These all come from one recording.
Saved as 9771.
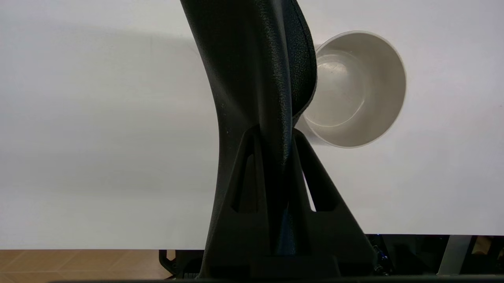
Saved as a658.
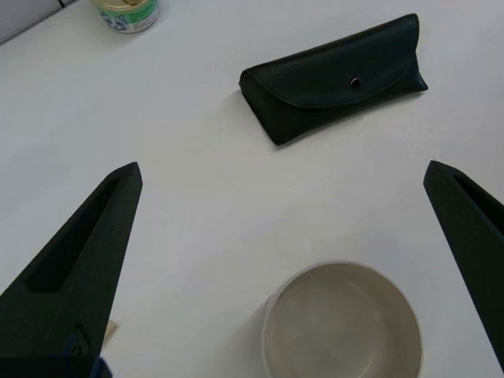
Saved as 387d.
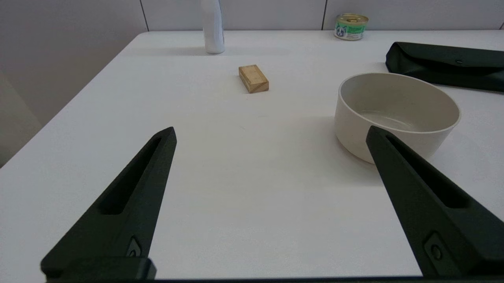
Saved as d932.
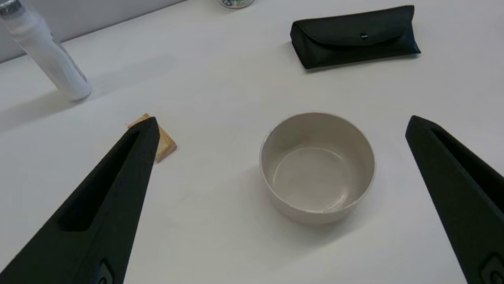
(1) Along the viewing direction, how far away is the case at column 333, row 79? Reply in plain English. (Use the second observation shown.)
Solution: Its depth is about 0.327 metres.
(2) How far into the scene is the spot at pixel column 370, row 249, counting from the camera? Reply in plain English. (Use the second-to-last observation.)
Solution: It's 0.196 metres away.
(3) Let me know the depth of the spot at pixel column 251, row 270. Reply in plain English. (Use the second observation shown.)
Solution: 0.318 metres from the camera.
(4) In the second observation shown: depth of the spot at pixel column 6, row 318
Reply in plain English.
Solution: Around 0.068 metres.
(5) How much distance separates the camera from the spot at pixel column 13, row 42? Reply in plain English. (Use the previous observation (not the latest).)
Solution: It's roughly 0.600 metres from the lens.
